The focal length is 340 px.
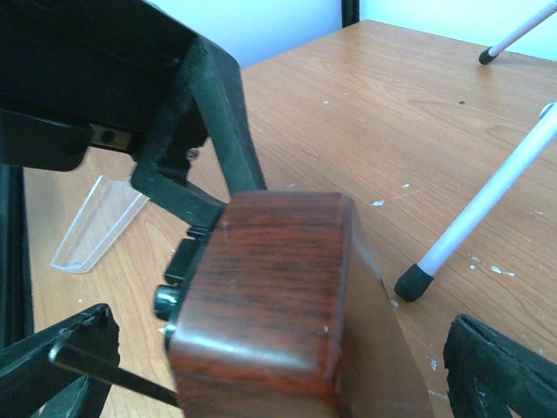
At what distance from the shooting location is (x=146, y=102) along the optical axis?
0.440 feet

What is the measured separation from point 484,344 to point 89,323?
0.307ft

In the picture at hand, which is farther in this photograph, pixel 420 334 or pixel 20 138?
pixel 420 334

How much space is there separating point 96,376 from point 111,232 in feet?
0.988

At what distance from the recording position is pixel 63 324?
78 mm

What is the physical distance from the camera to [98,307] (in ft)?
0.291

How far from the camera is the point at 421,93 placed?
46.6 cm

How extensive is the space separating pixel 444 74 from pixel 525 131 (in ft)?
0.548

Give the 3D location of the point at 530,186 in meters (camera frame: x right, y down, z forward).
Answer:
(0.237, -0.019, 0.316)

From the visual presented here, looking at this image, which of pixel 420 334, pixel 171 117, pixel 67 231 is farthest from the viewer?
pixel 67 231

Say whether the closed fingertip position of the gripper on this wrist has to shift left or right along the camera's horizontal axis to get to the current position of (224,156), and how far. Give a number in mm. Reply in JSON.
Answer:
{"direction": "left", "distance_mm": 18}

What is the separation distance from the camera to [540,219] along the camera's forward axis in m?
0.288

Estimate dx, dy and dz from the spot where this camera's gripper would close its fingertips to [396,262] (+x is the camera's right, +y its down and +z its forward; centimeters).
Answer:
(9.7, 1.3, 18.6)

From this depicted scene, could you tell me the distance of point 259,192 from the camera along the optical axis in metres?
0.071

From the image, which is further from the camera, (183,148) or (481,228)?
(481,228)

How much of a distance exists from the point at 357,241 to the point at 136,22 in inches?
3.98

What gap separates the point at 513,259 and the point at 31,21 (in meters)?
0.321

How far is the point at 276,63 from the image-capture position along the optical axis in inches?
24.65

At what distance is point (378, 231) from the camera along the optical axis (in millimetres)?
308

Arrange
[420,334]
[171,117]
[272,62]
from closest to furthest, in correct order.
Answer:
1. [171,117]
2. [420,334]
3. [272,62]

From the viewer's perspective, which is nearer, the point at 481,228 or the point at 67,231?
the point at 481,228

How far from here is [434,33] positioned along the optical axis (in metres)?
0.611

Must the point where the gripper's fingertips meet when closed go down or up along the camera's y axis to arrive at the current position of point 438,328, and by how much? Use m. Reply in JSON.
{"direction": "down", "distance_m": 0.053}

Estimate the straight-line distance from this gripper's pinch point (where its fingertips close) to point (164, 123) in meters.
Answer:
0.089

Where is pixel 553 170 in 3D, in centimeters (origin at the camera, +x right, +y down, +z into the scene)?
(26.7, -3.6, 32.6)

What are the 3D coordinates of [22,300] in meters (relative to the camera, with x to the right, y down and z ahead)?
(-0.242, 0.088, 0.319)

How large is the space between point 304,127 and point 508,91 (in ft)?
0.879
